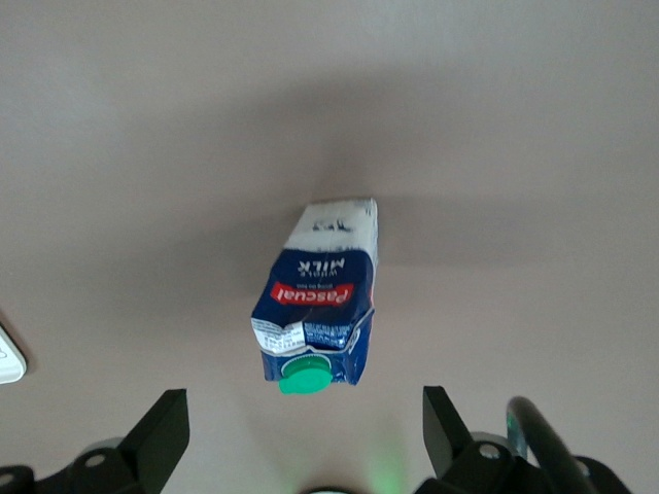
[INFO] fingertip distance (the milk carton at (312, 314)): 3.6 inches
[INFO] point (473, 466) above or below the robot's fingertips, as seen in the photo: below
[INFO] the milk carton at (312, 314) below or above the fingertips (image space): above
